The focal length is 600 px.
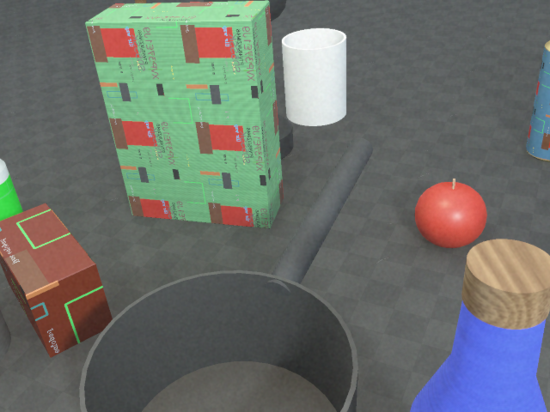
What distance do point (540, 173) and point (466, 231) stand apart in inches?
7.59

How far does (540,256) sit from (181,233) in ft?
1.53

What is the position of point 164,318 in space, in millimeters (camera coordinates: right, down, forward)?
(-82, 83, 436)

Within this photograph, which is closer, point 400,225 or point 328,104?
point 400,225

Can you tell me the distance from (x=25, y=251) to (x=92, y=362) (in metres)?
0.18

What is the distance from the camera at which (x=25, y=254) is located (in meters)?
0.51

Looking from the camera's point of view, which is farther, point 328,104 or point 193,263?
point 328,104

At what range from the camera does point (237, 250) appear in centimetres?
61.1

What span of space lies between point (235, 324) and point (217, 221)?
207 mm

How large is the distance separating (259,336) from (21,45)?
106.3 cm

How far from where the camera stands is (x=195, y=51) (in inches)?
21.38

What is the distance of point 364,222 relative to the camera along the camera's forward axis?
636 millimetres

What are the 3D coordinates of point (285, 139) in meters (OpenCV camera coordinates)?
(0.013, -0.084, 0.749)

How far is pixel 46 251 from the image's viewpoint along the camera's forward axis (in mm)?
509

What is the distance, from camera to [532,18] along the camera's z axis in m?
1.14

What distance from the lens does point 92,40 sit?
563 mm

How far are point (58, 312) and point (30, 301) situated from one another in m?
0.03

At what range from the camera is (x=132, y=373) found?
1.403ft

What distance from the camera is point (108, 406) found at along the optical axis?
397mm

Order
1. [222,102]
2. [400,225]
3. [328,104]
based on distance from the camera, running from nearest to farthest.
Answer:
[222,102] → [400,225] → [328,104]

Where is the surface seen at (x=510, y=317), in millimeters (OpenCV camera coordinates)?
(81, 38, 210)

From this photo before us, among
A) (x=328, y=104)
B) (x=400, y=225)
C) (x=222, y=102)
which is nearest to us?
(x=222, y=102)
